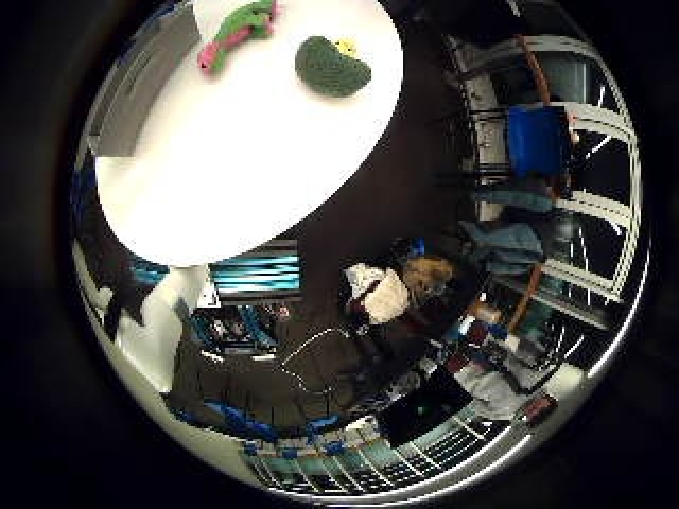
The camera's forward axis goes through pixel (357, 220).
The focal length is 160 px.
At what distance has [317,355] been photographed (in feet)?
4.122

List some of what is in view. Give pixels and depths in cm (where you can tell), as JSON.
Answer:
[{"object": "dark green toy", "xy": [332, 68]}, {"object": "blue chair", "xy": [537, 138]}, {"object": "table", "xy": [234, 160], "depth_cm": 23.7}]

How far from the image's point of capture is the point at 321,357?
1283 mm

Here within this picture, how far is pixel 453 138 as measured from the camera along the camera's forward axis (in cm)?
152.1

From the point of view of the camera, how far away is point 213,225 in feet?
0.779

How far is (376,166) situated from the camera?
117.8cm

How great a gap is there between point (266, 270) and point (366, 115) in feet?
1.438

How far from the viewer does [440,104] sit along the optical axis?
1.392 metres

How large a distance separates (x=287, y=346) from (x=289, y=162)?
1641mm

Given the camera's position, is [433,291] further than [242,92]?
Yes

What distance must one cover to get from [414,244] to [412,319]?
0.697 m

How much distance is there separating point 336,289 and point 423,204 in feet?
3.571

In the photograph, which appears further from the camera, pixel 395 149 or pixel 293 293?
pixel 395 149

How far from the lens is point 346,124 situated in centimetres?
30.8

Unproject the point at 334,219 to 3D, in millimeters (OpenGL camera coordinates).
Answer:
(-170, -31, -1103)

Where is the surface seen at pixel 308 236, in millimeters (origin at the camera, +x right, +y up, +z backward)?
(-337, -145, -1046)

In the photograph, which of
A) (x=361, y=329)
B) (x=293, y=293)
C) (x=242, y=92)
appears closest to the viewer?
(x=242, y=92)

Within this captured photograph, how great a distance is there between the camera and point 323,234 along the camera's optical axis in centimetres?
108.7
